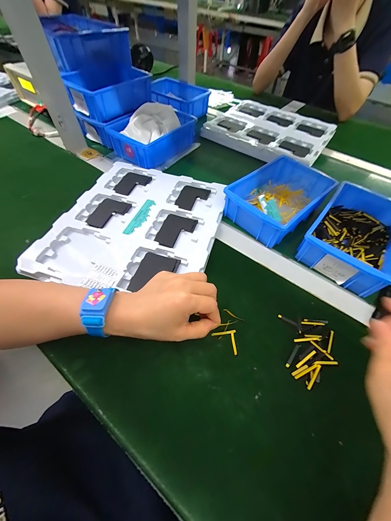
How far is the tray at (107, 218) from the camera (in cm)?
39.5
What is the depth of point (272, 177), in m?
0.386
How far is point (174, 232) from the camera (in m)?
0.385
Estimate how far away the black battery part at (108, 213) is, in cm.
40.9
